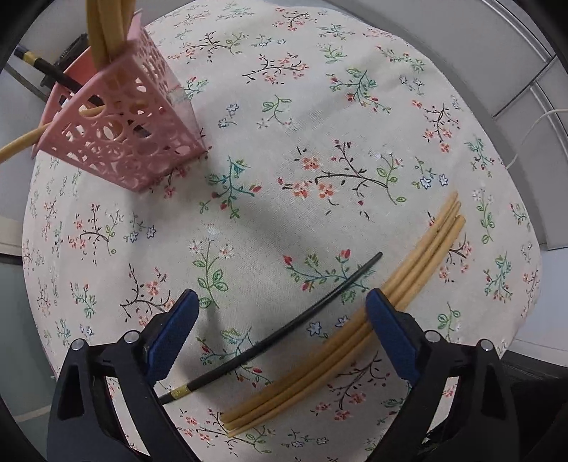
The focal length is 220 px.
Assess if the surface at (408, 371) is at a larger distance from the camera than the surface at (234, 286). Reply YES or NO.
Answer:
NO.
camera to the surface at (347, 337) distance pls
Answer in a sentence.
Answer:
The z-distance from the camera to the surface at (347, 337) is 11.6 cm.
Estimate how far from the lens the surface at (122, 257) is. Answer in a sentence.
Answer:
The z-distance from the camera to the surface at (122, 257) is 13.6 cm.
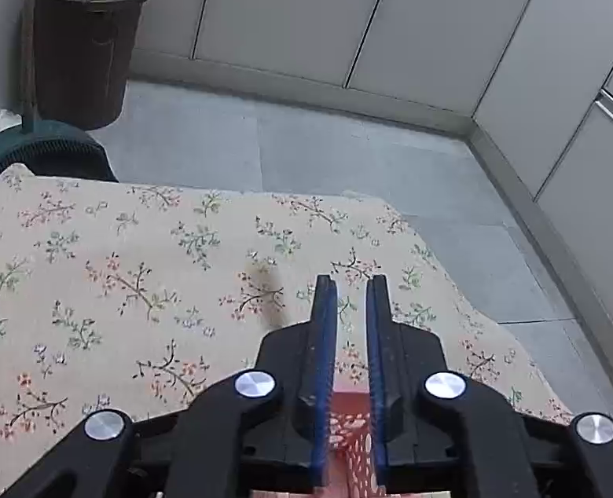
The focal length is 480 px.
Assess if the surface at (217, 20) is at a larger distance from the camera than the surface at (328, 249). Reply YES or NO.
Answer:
YES.
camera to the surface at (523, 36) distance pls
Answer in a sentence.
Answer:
The z-distance from the camera to the surface at (523, 36) is 110.8 cm.
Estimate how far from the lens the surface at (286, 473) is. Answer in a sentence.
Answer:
The z-distance from the camera to the surface at (286, 473) is 7.3 cm.
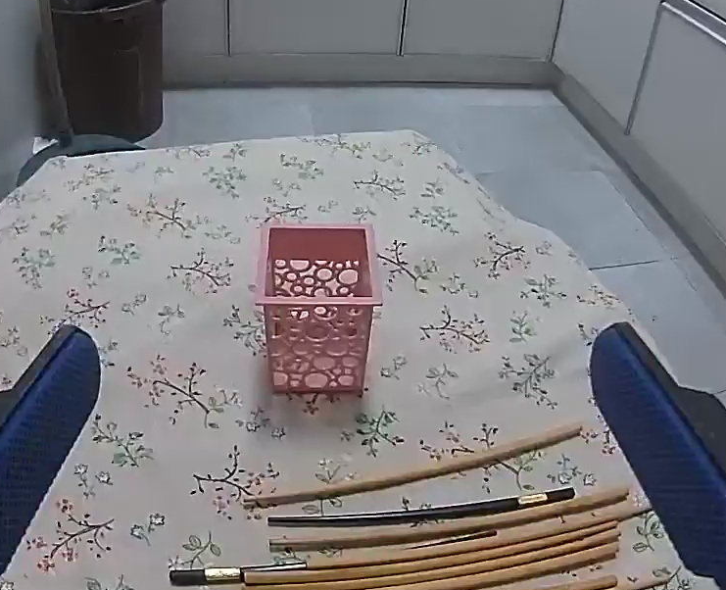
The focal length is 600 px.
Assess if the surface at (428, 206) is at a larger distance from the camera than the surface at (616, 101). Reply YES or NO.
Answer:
NO.
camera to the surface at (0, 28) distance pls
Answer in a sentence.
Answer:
The z-distance from the camera to the surface at (0, 28) is 85.0 cm.
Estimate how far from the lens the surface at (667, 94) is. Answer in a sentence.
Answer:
The z-distance from the camera to the surface at (667, 94) is 99.6 cm.
